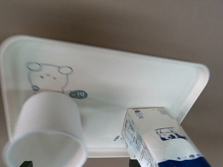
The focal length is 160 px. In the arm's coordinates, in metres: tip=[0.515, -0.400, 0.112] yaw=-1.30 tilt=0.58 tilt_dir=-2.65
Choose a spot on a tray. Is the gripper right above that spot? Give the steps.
Tray: at (124, 80)
Spot straight below the gripper: (74, 97)
Offset right in the picture ≈ 0.078 m
Offset up in the picture ≈ 0.024 m
Picture right, in the arm's axes = (cos(yaw), sin(yaw)) = (cos(-1.30), sin(-1.30)) = (0.267, -0.964)
Picture up, in the arm's axes = (-sin(yaw), cos(yaw)) = (0.964, 0.267)
Move = offset right × picture right + offset up × picture up = 0.078 × (0.267, -0.964) + 0.024 × (0.964, 0.267) = (0.044, -0.069) m
New position = tip + move = (0.515, -0.400) + (0.044, -0.069) = (0.559, -0.469) m
Distance to move = √(0.044² + (-0.069)²) = 0.082 m
Lined up (within 0.02 m)? 0.082 ≥ 0.02, so no
